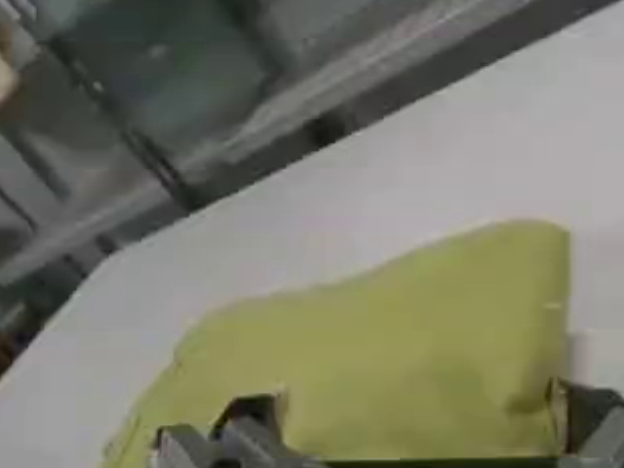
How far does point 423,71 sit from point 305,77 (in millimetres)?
271

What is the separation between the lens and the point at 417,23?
3.569 feet

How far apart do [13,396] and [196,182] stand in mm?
647

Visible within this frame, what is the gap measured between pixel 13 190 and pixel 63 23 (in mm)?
1241

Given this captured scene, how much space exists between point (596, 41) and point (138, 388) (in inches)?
15.23

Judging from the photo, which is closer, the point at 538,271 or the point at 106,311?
the point at 538,271

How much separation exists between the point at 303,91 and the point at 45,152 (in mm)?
1141

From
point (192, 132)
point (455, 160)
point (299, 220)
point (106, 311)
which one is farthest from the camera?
point (192, 132)

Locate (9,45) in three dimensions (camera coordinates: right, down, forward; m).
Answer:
(-0.578, -0.364, 1.402)

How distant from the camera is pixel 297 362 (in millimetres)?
353

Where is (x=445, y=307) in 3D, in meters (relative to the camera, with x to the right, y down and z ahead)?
(0.061, 0.034, 0.300)

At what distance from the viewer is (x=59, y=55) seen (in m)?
1.166

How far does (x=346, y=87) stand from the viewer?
109.6 cm

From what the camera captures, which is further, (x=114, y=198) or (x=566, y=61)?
(x=114, y=198)

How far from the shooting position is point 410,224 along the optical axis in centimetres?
39.3

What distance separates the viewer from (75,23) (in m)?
1.185

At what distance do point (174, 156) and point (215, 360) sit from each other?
0.879 metres

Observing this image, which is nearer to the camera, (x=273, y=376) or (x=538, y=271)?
(x=538, y=271)

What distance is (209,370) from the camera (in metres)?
0.410

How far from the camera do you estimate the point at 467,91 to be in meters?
0.502

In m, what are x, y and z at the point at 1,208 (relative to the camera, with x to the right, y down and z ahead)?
(-1.019, -0.081, 2.388)

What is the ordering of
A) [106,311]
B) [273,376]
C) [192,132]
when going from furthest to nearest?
1. [192,132]
2. [106,311]
3. [273,376]

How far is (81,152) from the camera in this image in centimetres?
201.9
